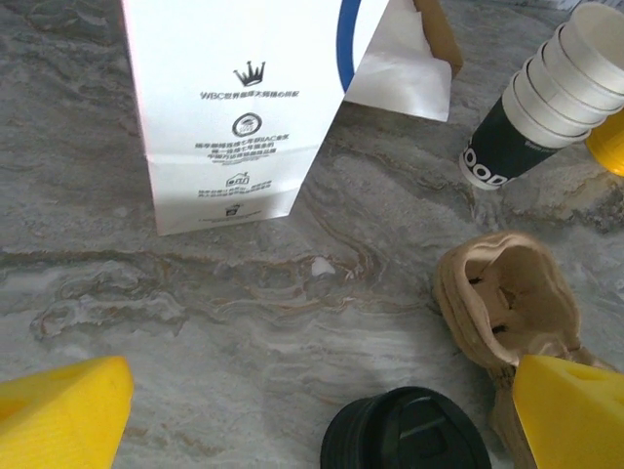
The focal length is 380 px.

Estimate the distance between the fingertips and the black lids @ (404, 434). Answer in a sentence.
That's about 168 millimeters.

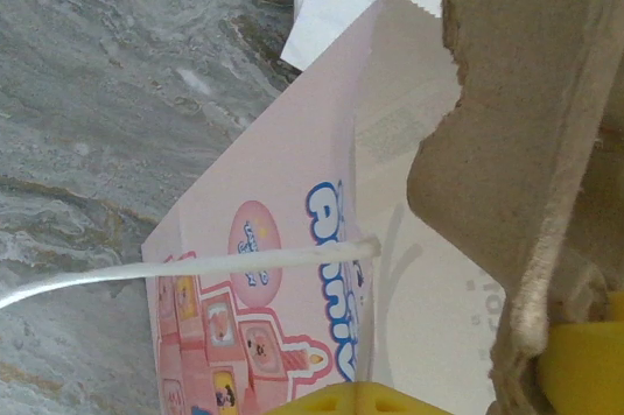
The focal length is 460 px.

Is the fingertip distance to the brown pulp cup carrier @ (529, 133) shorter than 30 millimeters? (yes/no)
No.

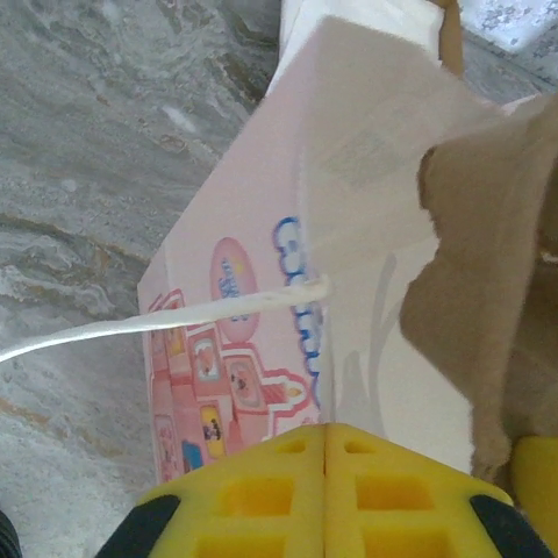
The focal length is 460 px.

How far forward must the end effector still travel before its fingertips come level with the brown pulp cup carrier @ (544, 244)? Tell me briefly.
Roughly 86 millimeters.

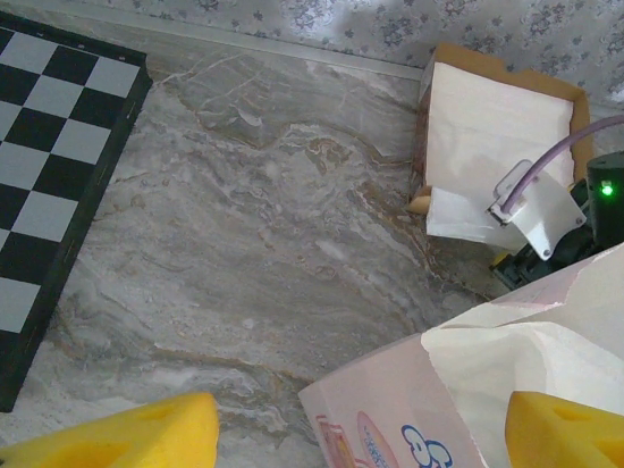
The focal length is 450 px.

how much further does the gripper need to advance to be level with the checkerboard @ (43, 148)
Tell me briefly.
The checkerboard @ (43, 148): 331 millimeters.

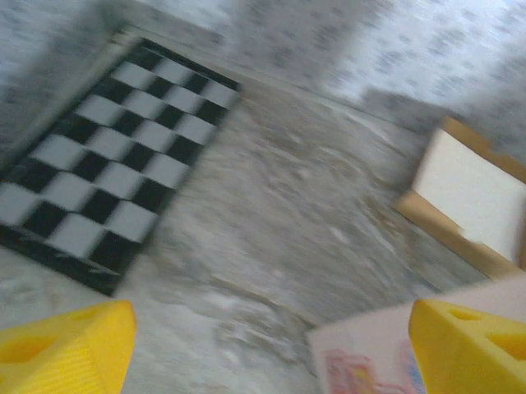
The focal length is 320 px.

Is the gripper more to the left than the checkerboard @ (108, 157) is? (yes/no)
No.

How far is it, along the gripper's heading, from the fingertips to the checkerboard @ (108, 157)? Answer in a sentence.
That'd be 314 millimeters.

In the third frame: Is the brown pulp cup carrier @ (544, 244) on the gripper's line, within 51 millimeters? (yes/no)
No.

